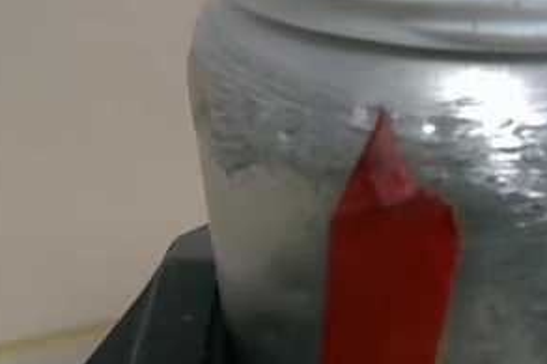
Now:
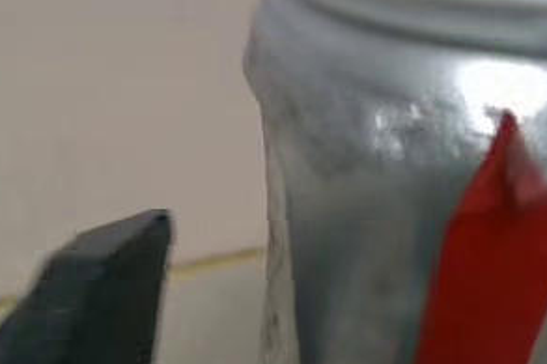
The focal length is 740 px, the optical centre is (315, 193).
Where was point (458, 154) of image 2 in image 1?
moved
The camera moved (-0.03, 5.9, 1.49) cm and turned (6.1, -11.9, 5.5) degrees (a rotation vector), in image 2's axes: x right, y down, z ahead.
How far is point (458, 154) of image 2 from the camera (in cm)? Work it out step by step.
In image 1: it moved, so can't triangulate
Depth by eye ≈ 5.6 cm
